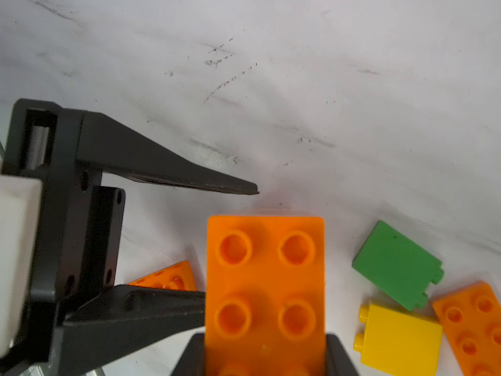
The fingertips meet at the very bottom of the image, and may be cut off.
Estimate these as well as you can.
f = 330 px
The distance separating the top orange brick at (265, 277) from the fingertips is 1 in.
